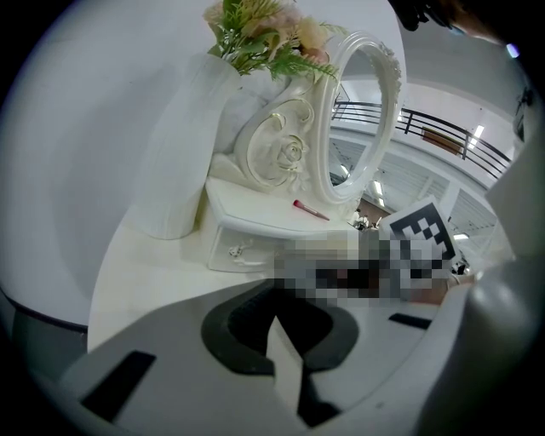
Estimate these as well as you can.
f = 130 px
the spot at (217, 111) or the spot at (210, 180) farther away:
the spot at (210, 180)
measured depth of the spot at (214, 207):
13 cm
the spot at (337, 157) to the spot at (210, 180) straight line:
438 cm
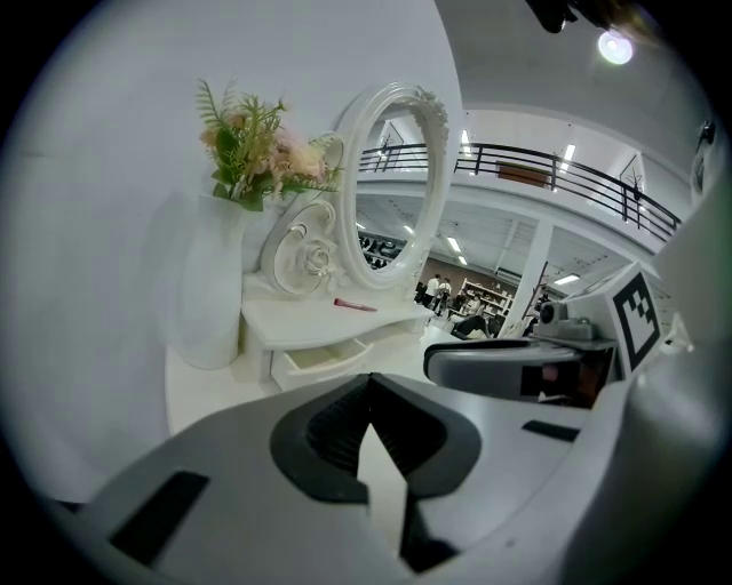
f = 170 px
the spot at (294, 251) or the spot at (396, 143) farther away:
the spot at (396, 143)
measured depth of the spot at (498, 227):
295 cm
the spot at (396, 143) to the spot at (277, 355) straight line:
465 cm
